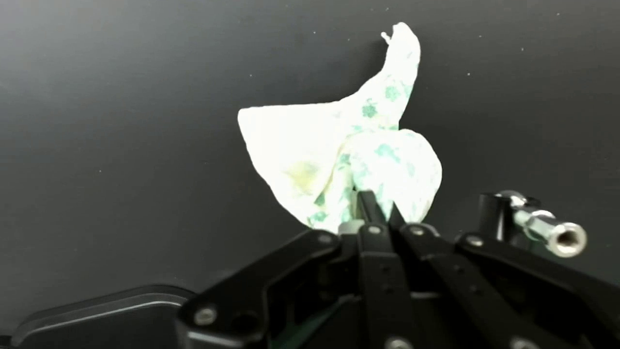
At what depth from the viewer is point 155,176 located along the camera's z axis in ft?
1.175

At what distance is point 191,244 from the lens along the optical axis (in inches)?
15.57

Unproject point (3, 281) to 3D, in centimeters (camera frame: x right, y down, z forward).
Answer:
(-36.1, 12.4, 41.7)

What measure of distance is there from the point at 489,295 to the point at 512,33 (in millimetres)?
286

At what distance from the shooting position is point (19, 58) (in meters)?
0.307

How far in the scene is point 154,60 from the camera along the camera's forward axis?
30.9 cm

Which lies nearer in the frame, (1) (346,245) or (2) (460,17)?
(1) (346,245)

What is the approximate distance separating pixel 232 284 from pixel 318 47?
0.251 metres

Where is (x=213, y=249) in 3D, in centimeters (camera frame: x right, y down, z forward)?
(-11.0, 8.2, 39.8)

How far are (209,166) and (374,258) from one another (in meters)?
0.279

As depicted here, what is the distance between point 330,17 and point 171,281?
1.109 feet

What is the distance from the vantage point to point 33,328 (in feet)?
1.422

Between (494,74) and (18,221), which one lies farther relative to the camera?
(18,221)

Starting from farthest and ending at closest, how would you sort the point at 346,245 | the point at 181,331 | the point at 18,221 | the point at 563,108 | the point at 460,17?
the point at 18,221 → the point at 563,108 → the point at 460,17 → the point at 346,245 → the point at 181,331

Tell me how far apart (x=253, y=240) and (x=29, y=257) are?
0.255 meters

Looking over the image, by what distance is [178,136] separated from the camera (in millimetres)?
339

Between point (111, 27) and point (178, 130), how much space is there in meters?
0.099

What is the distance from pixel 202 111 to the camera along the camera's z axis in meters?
0.329

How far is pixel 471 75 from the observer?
0.313m

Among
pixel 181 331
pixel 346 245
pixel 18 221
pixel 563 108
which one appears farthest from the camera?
pixel 18 221

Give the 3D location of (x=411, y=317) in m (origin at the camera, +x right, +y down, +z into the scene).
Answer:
(0.021, 0.031, 0.077)

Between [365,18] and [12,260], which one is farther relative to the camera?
[12,260]

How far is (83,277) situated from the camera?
16.40 inches
